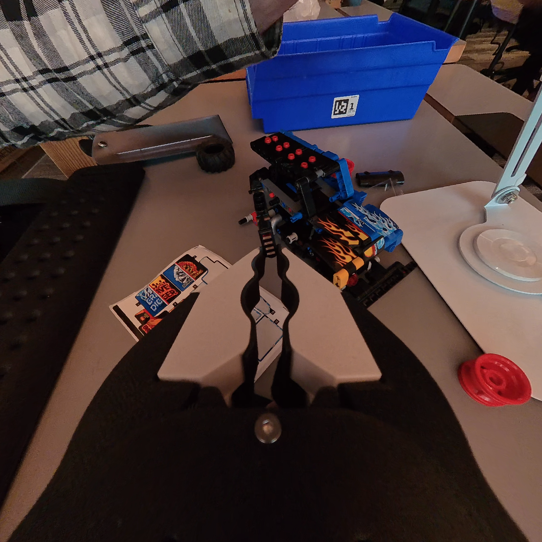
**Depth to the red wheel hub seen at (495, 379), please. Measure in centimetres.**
15.6 centimetres.

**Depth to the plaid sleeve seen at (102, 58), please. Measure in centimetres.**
14.4 centimetres.

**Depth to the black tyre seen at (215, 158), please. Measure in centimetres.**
31.7 centimetres.

